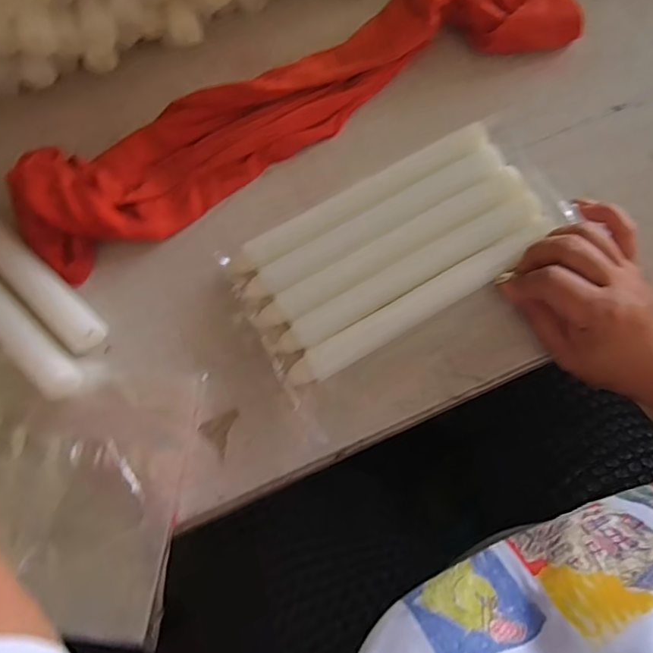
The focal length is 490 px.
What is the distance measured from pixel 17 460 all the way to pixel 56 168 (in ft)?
0.64

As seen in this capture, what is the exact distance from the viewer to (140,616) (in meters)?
0.32

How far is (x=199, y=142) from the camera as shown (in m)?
0.38

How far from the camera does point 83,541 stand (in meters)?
0.34

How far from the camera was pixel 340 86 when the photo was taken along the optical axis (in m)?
0.37

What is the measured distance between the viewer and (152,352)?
1.155 feet

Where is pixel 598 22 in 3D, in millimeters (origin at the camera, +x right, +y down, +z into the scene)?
(232, -260, 371)

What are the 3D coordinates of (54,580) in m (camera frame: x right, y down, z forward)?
(-0.159, 0.148, 0.337)

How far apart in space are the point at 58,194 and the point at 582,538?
38.1cm

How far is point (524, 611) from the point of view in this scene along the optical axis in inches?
9.34

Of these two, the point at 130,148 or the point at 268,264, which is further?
the point at 130,148

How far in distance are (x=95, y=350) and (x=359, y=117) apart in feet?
0.83

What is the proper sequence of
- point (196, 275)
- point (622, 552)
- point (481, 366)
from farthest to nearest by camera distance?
point (196, 275) > point (481, 366) > point (622, 552)

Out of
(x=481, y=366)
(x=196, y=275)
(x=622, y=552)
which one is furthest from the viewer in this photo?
(x=196, y=275)

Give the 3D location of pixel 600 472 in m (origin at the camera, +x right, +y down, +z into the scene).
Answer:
(0.239, 0.125, 0.421)

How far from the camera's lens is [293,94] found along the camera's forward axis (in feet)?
1.22

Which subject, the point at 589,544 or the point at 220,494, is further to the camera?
the point at 220,494

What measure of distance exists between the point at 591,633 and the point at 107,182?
0.38m

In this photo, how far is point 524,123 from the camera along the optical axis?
359 mm

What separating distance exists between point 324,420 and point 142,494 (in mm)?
115

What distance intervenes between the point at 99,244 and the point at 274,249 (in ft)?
0.42

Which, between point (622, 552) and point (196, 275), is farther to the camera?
point (196, 275)

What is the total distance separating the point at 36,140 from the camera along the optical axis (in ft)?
1.33
